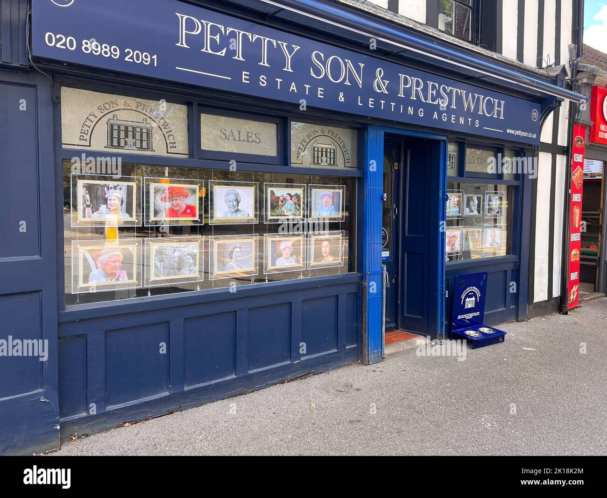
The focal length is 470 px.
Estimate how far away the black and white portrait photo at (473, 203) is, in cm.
691.8
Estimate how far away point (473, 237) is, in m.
6.941
